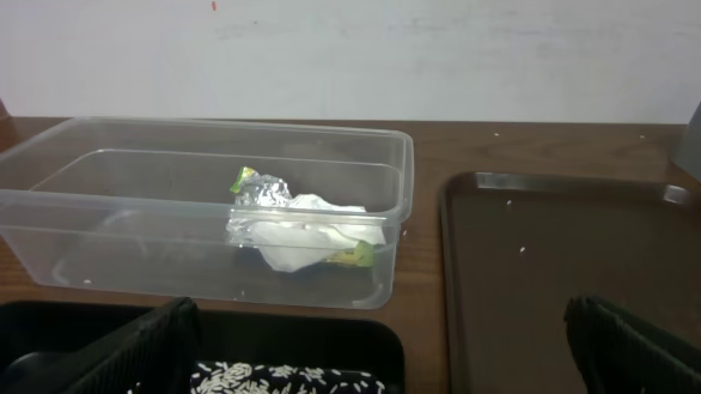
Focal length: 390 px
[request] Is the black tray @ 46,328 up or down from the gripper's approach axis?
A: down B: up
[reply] A
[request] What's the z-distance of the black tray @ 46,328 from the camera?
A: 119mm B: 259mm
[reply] B
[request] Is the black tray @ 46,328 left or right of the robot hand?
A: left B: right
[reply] A
